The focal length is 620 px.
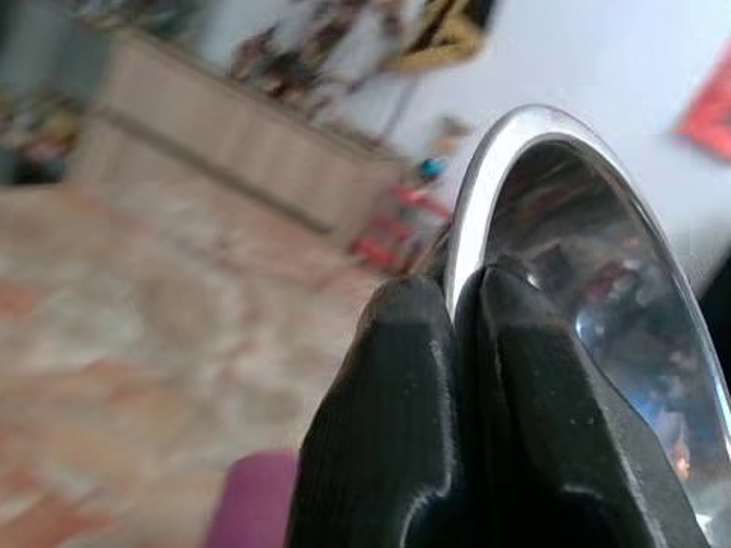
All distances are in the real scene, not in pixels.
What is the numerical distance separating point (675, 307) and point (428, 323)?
157 mm

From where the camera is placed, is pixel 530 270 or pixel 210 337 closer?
pixel 530 270

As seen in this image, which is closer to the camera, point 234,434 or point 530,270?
point 530,270

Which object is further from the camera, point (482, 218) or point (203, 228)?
point (203, 228)

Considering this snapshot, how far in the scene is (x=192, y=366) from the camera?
0.53 meters

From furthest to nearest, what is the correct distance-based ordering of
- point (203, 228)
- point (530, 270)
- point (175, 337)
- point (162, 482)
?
point (203, 228)
point (175, 337)
point (162, 482)
point (530, 270)

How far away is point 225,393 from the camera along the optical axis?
51.5cm

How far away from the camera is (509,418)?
64mm

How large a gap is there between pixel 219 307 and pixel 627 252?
52.8 cm

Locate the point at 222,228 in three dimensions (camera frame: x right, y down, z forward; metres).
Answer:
(-0.213, -0.067, 0.935)

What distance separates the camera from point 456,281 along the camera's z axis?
9.2cm

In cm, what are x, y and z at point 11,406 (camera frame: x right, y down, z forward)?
(-22.1, 8.3, 39.9)

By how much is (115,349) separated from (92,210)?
360 mm

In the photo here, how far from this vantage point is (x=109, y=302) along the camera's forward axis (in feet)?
1.85

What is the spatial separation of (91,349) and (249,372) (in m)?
0.13

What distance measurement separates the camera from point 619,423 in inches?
2.47

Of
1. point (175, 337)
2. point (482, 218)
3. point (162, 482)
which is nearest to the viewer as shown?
point (482, 218)

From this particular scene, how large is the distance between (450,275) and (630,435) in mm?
37

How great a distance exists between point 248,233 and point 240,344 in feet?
1.31

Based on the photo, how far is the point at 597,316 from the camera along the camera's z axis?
7.73 inches

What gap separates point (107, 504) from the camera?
1.178 ft

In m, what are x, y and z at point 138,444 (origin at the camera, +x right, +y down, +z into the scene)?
(-0.150, 0.113, 0.419)

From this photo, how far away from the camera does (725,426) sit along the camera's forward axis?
0.639 ft
